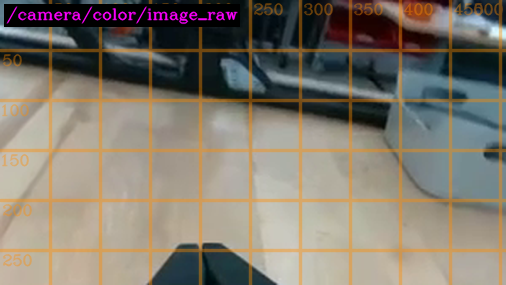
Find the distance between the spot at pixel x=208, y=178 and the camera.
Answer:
504mm
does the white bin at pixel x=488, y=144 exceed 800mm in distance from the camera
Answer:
Nope
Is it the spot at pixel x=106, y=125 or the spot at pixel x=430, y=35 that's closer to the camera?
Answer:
The spot at pixel x=106, y=125
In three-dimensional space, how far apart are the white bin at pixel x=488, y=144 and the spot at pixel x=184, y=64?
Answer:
363mm
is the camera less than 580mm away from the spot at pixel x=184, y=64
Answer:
Nope
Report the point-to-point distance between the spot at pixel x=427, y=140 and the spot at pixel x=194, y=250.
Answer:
522mm
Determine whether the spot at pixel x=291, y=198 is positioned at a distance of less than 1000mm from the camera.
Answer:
Yep
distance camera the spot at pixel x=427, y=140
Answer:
589mm
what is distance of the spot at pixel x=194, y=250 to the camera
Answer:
100mm
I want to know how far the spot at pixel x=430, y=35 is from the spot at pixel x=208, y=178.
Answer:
2516mm
